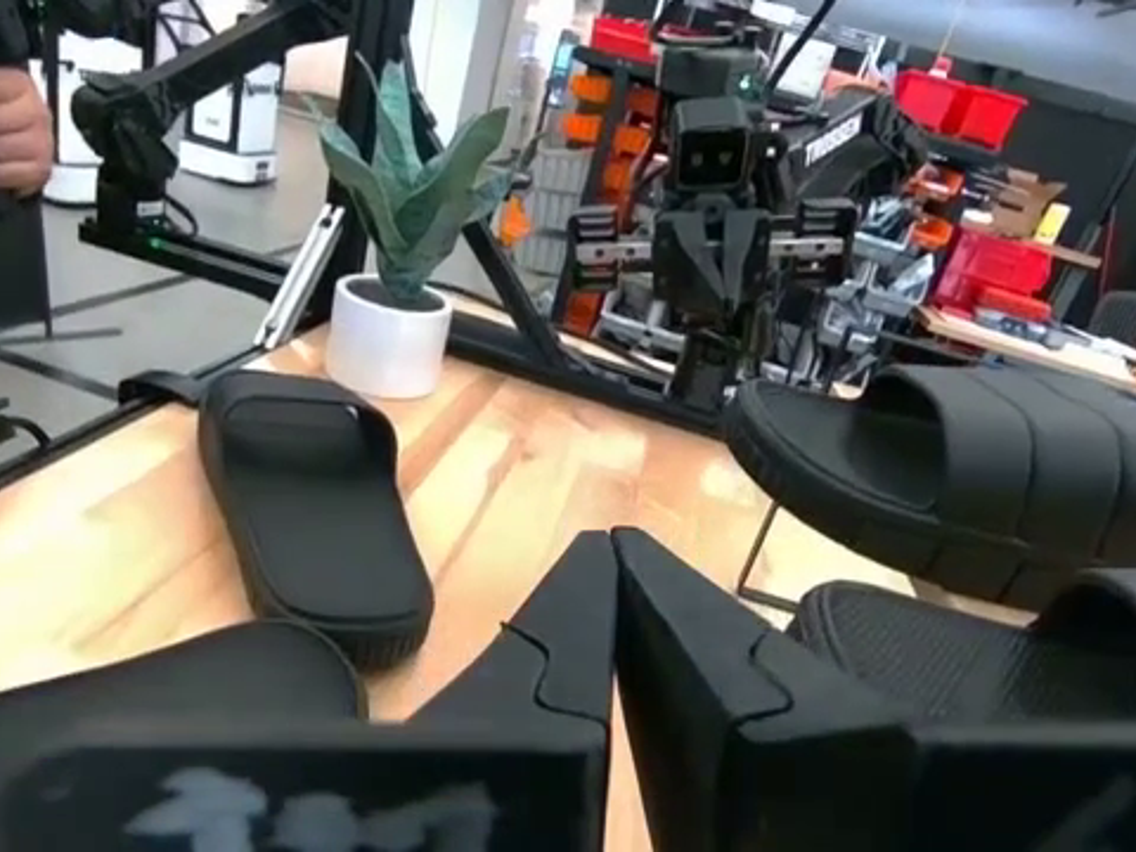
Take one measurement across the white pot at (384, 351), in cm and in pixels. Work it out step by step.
Actual size ≈ 8.8 cm
Edge pixels: (331, 329), (443, 347)
Size in pixels = √((443 - 331)² + (347 - 329)²) = 113 px
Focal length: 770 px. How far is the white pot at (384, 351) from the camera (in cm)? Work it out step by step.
Depth = focal length × actual size / size in pixels = 770 × 8.8 / 113 = 60.0 cm
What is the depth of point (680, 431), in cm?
68.8
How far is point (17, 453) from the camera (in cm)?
41.3
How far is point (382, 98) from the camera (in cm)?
57.2
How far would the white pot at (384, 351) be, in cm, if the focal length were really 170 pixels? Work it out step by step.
Depth = focal length × actual size / size in pixels = 170 × 8.8 / 113 = 13.2 cm
